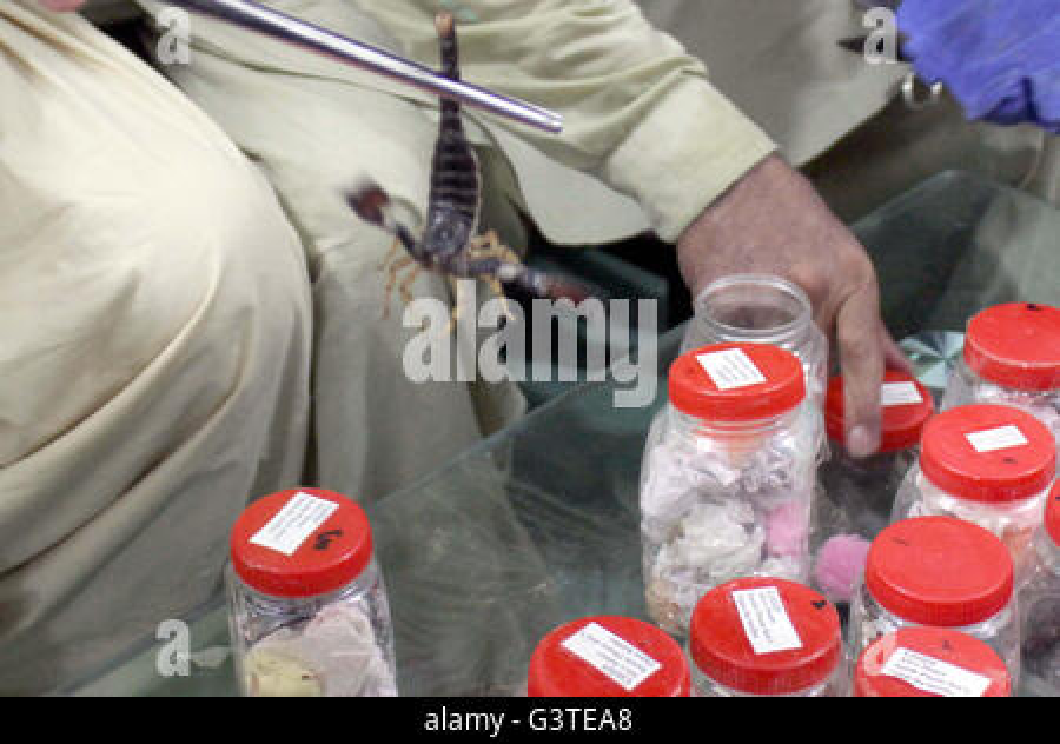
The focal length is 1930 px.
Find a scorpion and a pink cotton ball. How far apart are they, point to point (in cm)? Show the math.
Scorpion: at (453, 213), depth ≈ 90.0 cm
Pink cotton ball: at (842, 566), depth ≈ 83.8 cm
Difference across the image ≈ 23.3 cm
Depth difference = 90.0 - 83.8 = 6.2 cm
Total distance = √(difference across the image² + depth difference²) = √(23.3² + 6.2²) = 24.1 cm
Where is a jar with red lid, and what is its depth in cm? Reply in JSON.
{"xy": [726, 476], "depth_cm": 81.7}
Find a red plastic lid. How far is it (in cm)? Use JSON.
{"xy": [608, 660], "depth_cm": 71.3}
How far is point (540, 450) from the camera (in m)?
0.922
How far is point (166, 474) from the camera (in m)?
0.922
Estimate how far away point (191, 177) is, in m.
0.935
